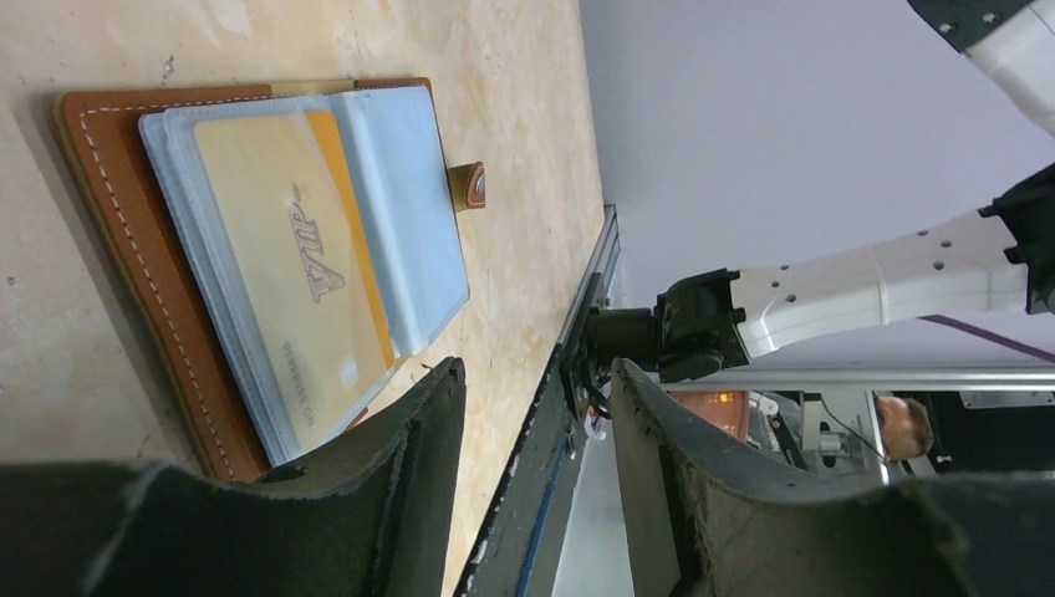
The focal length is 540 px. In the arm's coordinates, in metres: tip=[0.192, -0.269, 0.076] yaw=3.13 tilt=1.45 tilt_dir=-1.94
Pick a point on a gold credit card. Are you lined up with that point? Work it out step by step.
Gold credit card: at (273, 156)
Spot straight below the gripper: (357, 379)
Offset right in the picture ≈ -0.051 m
Offset up in the picture ≈ 0.049 m
Picture right, in the arm's axes = (cos(yaw), sin(yaw)) = (cos(3.13), sin(3.13)) = (-1.000, 0.012)
Picture up, in the arm's axes = (-sin(yaw), cos(yaw)) = (-0.012, -1.000)
Move = offset right × picture right + offset up × picture up = -0.051 × (-1.000, 0.012) + 0.049 × (-0.012, -1.000) = (0.050, -0.050) m
New position = tip + move = (0.192, -0.269) + (0.050, -0.050) = (0.242, -0.319) m
Distance to move = √(0.050² + (-0.050)²) = 0.071 m
Lined up (within 0.02 m)? 0.071 ≥ 0.02, so no
